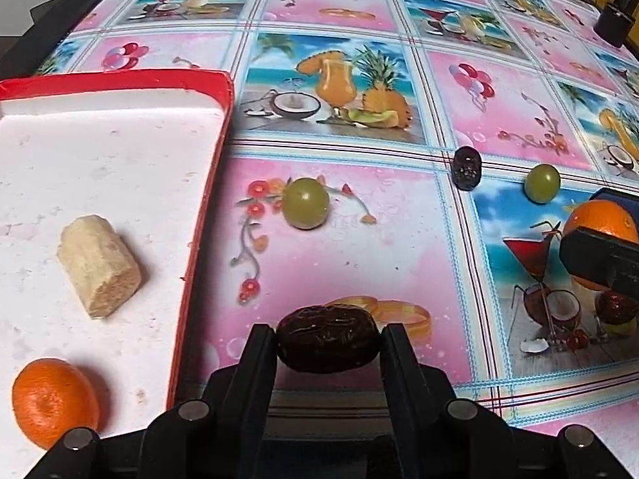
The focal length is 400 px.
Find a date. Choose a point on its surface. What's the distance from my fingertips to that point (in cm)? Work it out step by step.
Where the fingertips would meet: pixel (326, 336), depth ≈ 13.1 cm
Date: pixel (329, 339), depth ≈ 11.5 cm
Forward = object depth - fingertip depth = 11.5 - 13.1 = -1.6 cm
Right of the fingertips ≈ 0.1 cm
Down from the fingertips ≈ -0.3 cm
Straight-line distance = √(forward² + right² + down²) = √((-1.6)² + 0.1² + (-0.3)²) = 1.6 cm
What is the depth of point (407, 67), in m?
0.299
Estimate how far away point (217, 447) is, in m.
0.071
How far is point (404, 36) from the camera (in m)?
0.329
